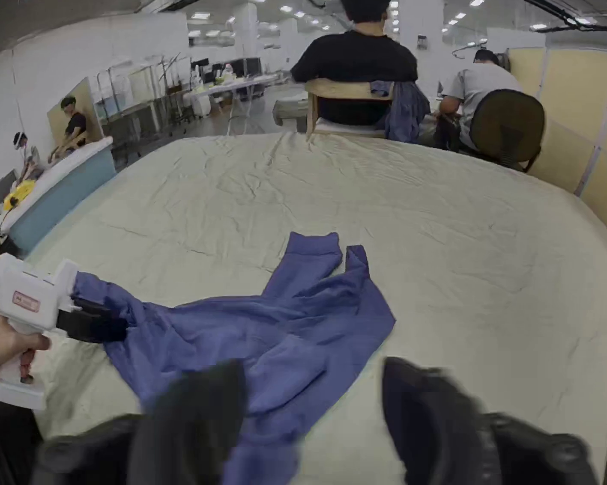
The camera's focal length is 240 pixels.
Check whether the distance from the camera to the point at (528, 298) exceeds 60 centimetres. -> No.
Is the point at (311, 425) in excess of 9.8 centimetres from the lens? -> Yes.
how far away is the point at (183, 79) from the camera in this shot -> Depth: 411.4 centimetres.
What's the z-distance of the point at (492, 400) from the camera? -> Estimated at 18.2 centimetres.
